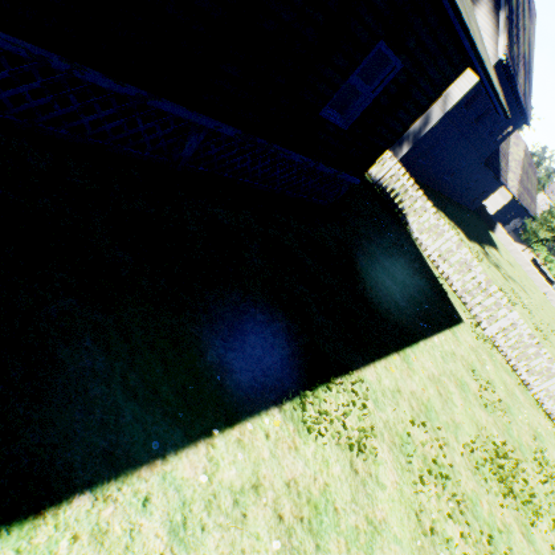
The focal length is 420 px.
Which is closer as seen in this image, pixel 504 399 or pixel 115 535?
pixel 115 535

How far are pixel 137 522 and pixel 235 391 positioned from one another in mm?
1798

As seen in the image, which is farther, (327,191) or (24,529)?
(327,191)

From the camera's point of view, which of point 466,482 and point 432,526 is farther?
point 466,482

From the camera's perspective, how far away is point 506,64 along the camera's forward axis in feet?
62.8

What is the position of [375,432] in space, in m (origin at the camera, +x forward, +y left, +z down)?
(6.05, -1.49, 2.33)

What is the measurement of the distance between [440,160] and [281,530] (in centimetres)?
2535

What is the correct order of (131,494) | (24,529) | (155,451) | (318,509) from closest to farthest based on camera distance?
(24,529)
(131,494)
(155,451)
(318,509)

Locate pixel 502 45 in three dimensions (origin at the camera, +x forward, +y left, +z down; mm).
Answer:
(18814, -10277, -10451)

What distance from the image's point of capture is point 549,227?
37368 millimetres

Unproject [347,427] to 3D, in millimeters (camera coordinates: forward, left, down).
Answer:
(5844, -1025, 2156)

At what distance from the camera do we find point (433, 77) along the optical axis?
891cm

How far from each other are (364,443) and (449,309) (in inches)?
334

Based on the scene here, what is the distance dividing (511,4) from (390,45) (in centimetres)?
1743

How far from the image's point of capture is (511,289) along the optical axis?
24.6m

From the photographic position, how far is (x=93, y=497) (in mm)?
3379

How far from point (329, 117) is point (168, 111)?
325cm

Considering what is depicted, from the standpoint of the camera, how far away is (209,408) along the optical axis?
15.1ft

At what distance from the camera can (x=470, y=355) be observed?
450 inches

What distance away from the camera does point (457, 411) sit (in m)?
8.51

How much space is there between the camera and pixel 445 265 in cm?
1471

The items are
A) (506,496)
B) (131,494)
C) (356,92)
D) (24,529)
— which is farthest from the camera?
(356,92)

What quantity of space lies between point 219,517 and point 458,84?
2241cm
